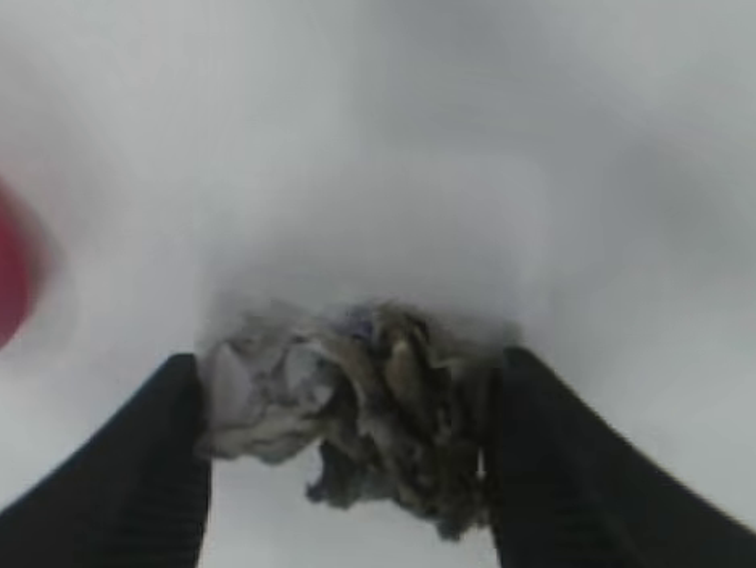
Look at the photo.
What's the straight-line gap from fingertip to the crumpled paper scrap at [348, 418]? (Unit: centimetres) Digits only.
1.1
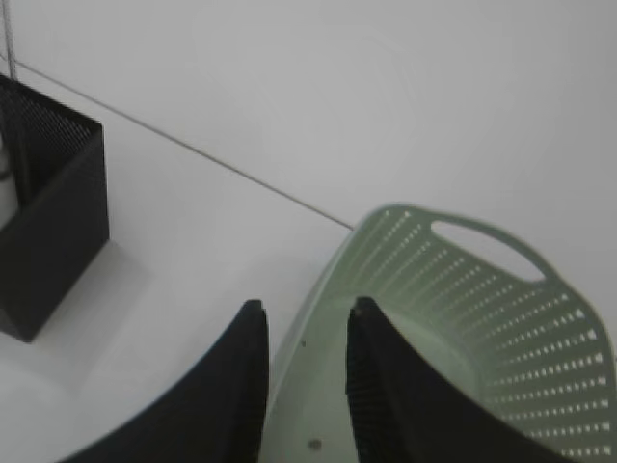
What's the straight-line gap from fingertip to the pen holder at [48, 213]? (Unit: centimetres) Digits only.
12.2
